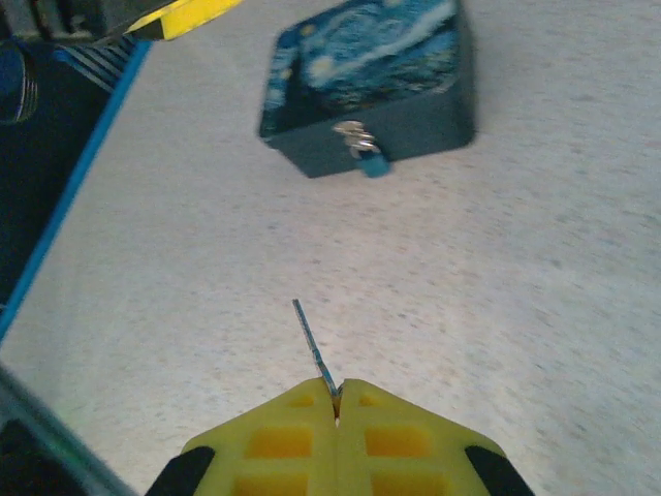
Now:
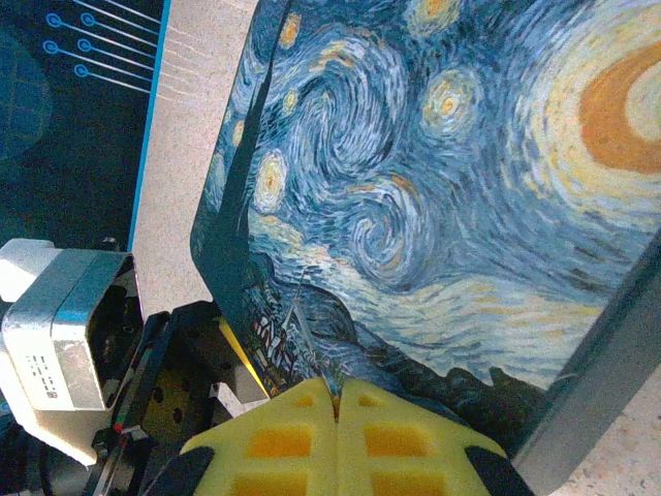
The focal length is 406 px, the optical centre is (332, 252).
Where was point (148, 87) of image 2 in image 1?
[112, 88]
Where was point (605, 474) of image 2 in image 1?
[437, 237]
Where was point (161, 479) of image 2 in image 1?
on the gripper
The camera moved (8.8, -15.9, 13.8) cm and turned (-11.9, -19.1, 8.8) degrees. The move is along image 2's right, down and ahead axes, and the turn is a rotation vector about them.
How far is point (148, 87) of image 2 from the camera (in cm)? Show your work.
In image 1: (112, 88)
Lens distortion: small
Without the rotation = (112, 88) rotated by (11.9, 19.1, -8.8) degrees = (225, 35)
Shift in x = 225 - 148 = 77 px
Pixels from centre = 225 - 332 = -107 px
Depth = (focal length * move right - pixels from centre * move ahead) / shift = (406 * 8.8 - (-107) * 13.8) / 77 = (3572.8 - (-1476.6)) / 77 = 5049.4 / 77 = 65.6 cm
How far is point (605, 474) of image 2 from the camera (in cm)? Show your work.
In image 1: (437, 237)
Lens distortion: small
Without the rotation = (437, 237) rotated by (11.9, 19.1, -8.8) degrees = (597, 109)
Shift in y = 109 - 474 = -365 px
Pixels from centre = 109 - 252 = -143 px
Depth = (focal length * move down - pixels from centre * move ahead) / shift = (406 * (-15.9) - (-143) * 13.8) / (-365) = (-6455.4 - (-1973.4)) / (-365) = -4482 / (-365) = 12.3 cm
